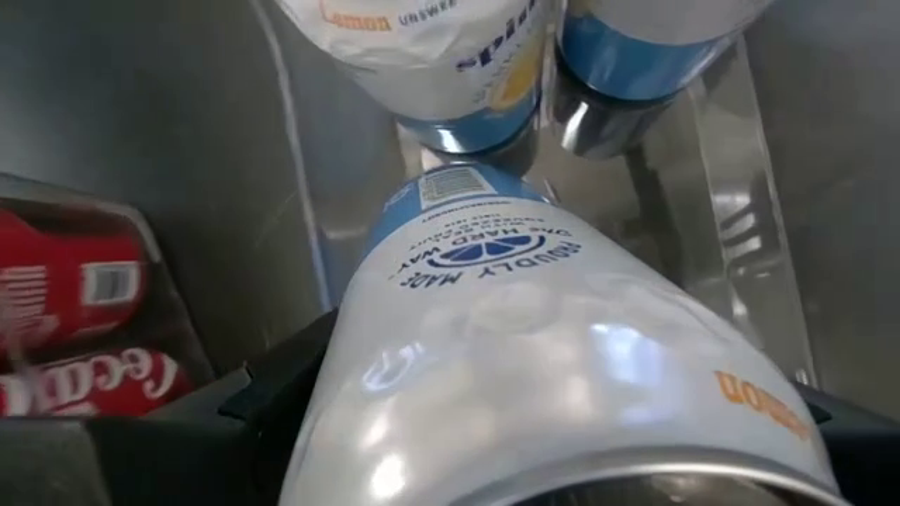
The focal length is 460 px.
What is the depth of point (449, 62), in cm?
10.0
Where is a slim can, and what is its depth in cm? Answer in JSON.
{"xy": [532, 374], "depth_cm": 5.2}
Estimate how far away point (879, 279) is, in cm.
17.9
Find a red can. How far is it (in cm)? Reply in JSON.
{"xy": [73, 274], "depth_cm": 17.9}
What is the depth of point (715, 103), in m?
0.187
